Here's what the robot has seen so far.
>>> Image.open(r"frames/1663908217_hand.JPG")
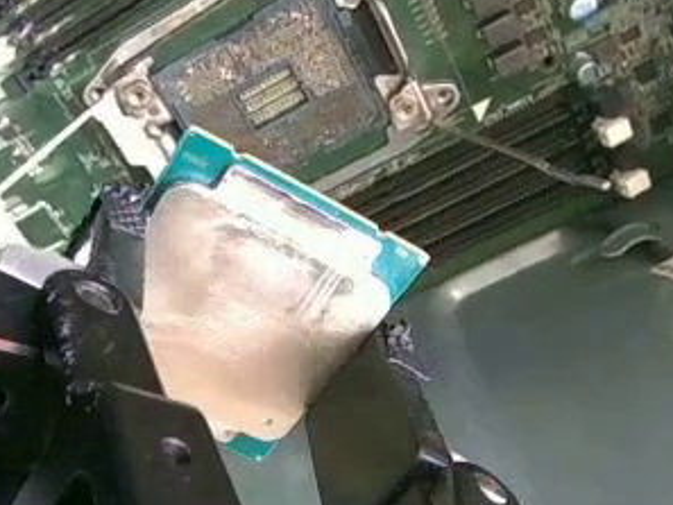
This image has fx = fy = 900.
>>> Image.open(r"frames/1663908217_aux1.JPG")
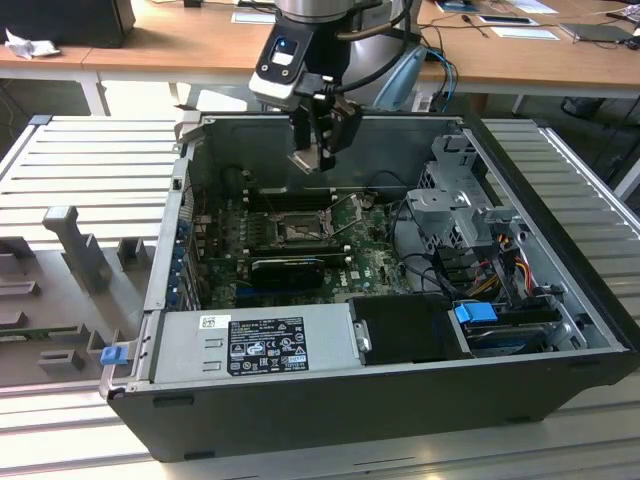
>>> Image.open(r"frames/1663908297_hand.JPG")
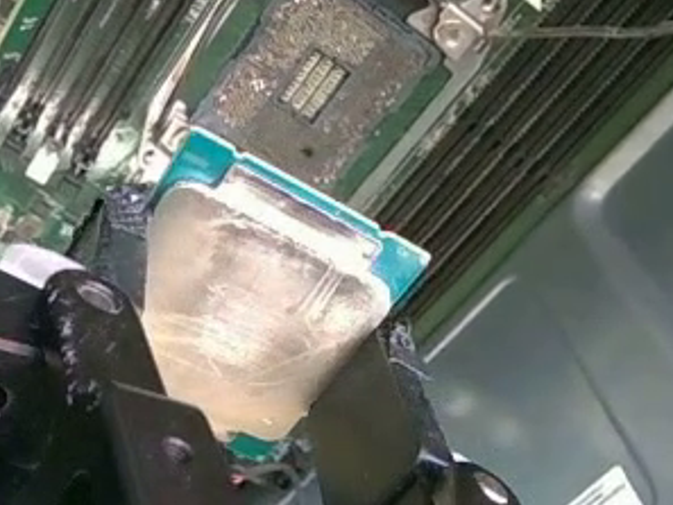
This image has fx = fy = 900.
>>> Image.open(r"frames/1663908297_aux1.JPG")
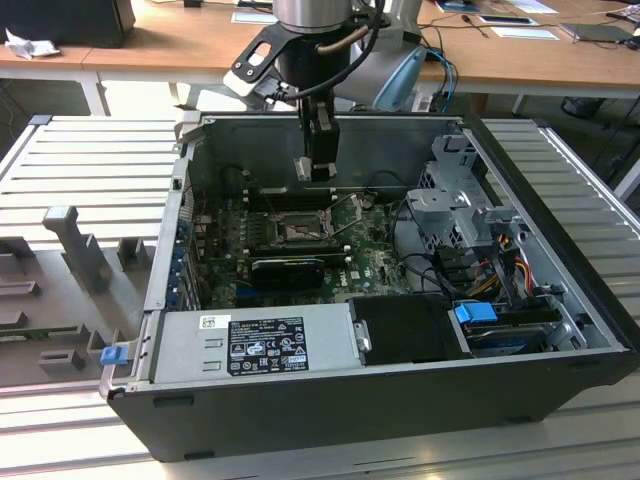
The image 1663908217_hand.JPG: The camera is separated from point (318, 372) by 6 in.
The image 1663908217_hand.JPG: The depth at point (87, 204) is 12 in.
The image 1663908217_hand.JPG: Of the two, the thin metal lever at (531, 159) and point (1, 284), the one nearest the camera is point (1, 284).
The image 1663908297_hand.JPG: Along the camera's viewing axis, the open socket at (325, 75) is 11 in out.
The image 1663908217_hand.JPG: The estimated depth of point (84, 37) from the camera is 11 in.
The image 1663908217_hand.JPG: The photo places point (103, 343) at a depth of 4 in.
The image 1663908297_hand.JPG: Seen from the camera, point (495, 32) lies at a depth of 11 in.
